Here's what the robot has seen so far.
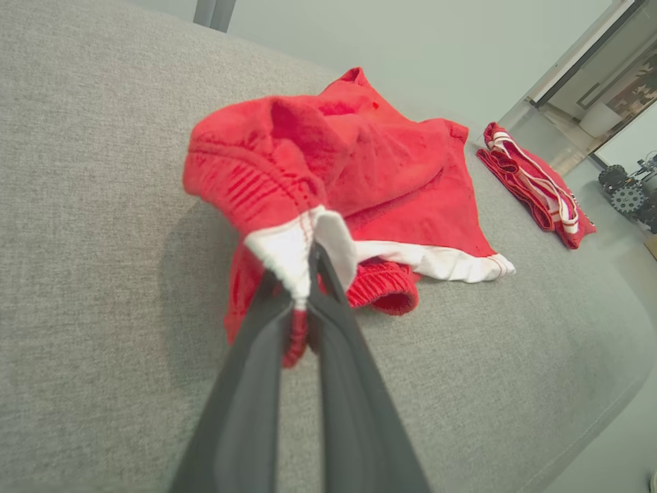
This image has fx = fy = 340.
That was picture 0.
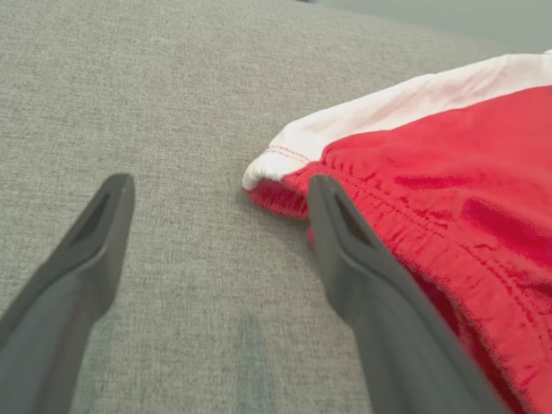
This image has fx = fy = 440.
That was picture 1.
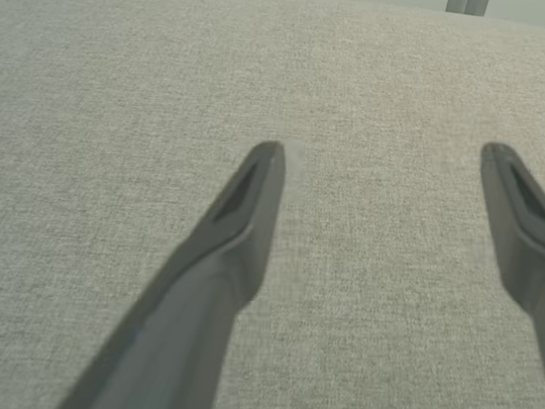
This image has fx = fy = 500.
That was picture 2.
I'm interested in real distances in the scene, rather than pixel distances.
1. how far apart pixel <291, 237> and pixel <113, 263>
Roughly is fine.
around 69 mm
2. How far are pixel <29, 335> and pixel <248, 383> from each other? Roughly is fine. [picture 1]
around 78 mm
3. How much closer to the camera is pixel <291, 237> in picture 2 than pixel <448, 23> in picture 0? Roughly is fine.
550 mm
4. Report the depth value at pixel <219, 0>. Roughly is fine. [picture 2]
around 378 mm
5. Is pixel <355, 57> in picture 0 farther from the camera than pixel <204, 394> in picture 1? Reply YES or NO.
YES
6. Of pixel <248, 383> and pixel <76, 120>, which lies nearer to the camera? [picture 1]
pixel <248, 383>
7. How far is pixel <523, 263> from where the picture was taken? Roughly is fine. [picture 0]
around 330 mm
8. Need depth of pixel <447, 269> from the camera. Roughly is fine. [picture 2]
around 203 mm
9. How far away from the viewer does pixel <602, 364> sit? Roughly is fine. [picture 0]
around 322 mm
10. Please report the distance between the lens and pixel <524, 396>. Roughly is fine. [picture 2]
around 170 mm
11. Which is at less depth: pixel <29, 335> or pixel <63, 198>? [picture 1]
pixel <29, 335>
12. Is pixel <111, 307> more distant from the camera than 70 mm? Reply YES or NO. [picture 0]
YES
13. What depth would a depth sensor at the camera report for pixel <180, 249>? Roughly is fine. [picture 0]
around 150 mm
